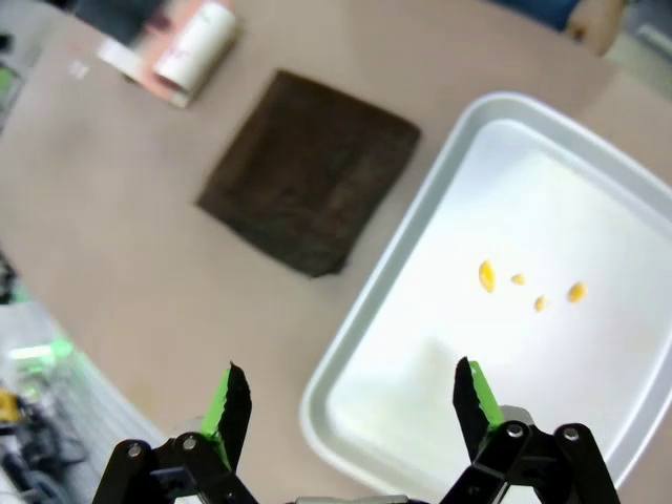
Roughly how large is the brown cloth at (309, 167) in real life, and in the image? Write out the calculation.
Physical size ≈ 16.6 cm
Endpoints: (260, 248), (352, 97)
Size in the image = √((352 − 260)² + (248 − 97)²) = 177 px
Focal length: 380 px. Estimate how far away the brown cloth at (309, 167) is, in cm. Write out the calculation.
Depth = focal length × physical size / size in the image = 380 × 16.6 / 177 = 35.6 cm
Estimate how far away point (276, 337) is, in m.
0.34
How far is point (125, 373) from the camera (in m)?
0.38
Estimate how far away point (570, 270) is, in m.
0.29
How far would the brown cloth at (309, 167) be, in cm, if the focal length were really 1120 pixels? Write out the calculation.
Depth = focal length × physical size / size in the image = 1120 × 16.6 / 177 = 105.0 cm
